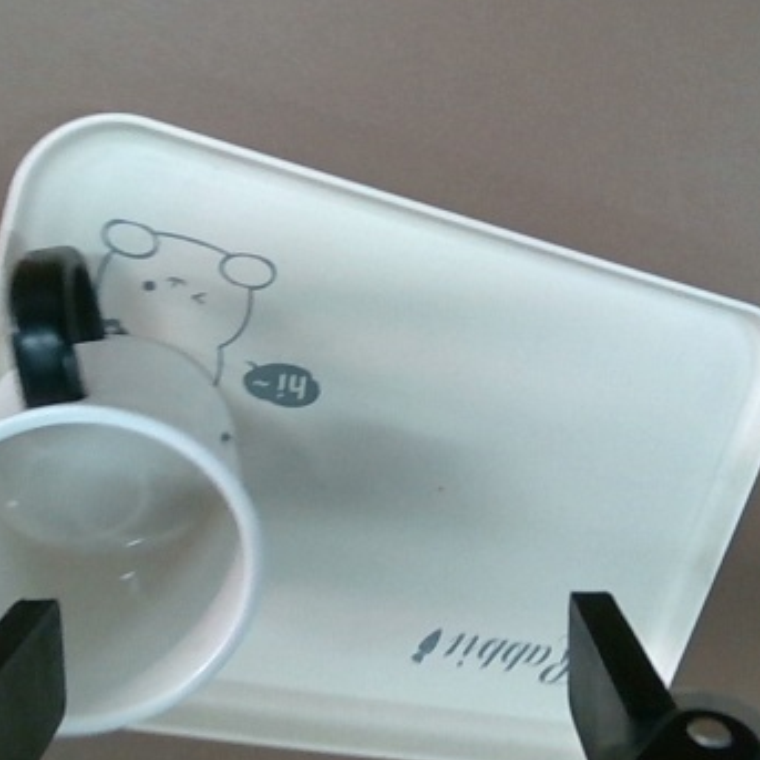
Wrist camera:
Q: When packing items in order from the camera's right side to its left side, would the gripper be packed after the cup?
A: no
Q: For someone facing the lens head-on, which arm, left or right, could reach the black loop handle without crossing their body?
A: right
